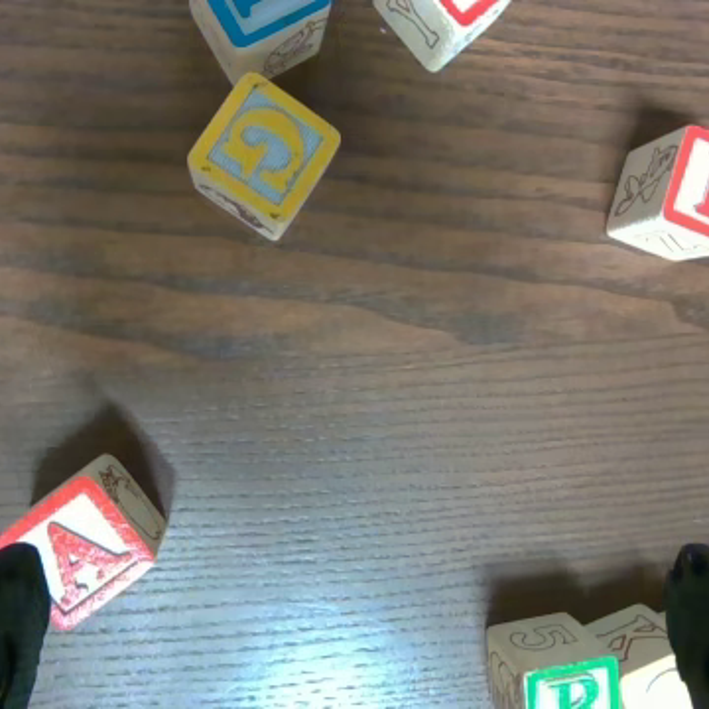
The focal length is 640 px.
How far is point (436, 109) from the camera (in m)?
0.205
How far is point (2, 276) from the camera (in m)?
0.184
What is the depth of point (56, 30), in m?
0.185
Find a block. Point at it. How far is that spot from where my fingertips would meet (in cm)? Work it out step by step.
Where the fingertips would meet: pixel (346, 581), depth ~ 9.5 cm
Block: pixel (81, 542), depth ~ 16.1 cm
Ahead = object depth - fingertip depth = 16.1 - 9.5 = 6.6 cm
Right of the fingertips ~ -6.7 cm
Down from the fingertips ~ 1.4 cm
Distance = sqrt(ahead**2 + right**2 + down**2) = sqrt(6.6**2 + (-6.7)**2 + 1.4**2) = 9.5 cm
